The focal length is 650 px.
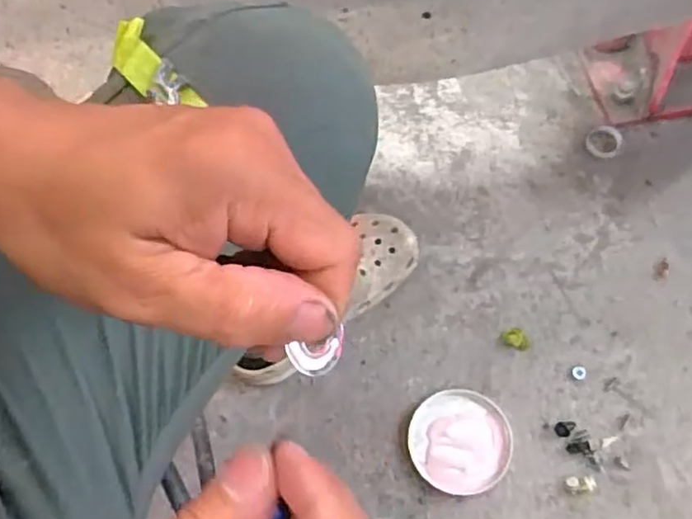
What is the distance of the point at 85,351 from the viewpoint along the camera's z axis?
1.071 feet

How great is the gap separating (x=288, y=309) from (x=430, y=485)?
549mm

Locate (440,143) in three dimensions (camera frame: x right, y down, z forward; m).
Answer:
(0.122, -0.151, 0.846)

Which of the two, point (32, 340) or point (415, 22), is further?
point (415, 22)

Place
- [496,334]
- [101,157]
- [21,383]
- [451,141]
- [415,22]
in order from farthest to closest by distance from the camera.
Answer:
1. [451,141]
2. [496,334]
3. [415,22]
4. [21,383]
5. [101,157]

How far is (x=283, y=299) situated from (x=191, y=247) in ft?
0.095

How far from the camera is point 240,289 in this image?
0.178m

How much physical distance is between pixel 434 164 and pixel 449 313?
203 mm

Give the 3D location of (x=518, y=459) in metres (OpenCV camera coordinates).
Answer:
(0.183, 0.211, 0.687)

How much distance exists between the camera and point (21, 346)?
1.055 feet

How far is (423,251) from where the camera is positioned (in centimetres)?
78.9

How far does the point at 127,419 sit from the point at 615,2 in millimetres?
598

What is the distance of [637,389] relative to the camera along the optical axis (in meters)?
0.712

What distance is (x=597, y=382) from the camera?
71.8 centimetres

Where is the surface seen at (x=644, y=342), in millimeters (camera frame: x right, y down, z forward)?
(339, 95, 736)

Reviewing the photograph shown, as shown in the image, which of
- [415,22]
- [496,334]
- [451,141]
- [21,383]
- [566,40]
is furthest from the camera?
[451,141]

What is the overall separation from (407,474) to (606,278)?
0.330m

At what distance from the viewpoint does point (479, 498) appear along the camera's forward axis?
0.671m

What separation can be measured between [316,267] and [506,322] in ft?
1.952

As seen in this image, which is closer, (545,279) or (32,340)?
(32,340)

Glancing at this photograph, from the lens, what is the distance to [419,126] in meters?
0.857

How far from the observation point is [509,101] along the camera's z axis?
864 mm
